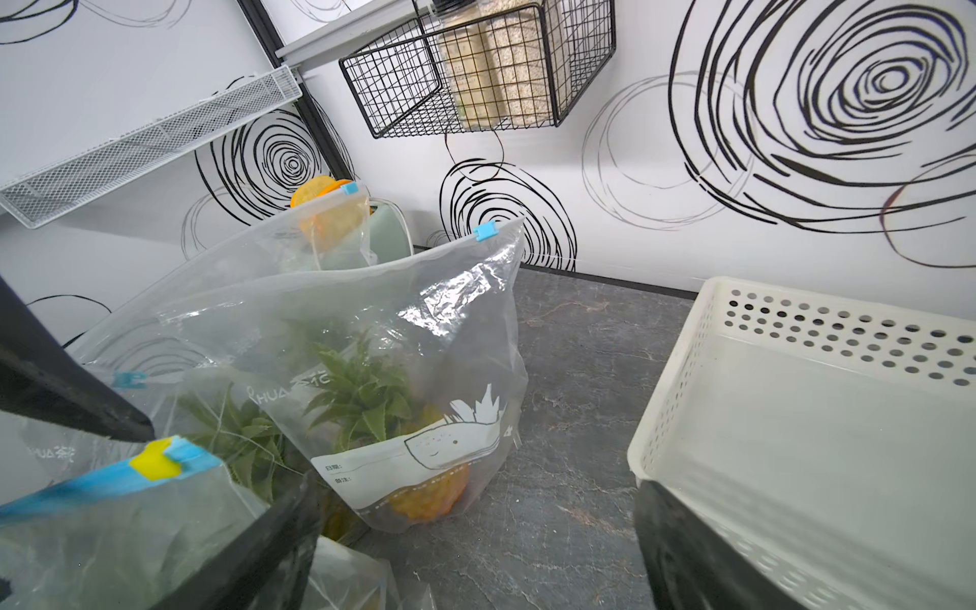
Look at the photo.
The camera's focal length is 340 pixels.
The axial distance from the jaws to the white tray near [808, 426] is 7 inches.
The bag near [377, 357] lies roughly 7 inches from the fingertips.
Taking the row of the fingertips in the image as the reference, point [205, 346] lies above it.
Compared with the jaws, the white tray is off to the right.
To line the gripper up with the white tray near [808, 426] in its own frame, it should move 13 inches to the right and 6 inches down.
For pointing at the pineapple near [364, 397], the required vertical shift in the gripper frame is down.
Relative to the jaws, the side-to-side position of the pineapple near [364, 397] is 4 inches to the left.
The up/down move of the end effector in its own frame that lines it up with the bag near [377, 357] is 2 inches down.
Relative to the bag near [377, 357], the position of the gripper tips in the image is lower.
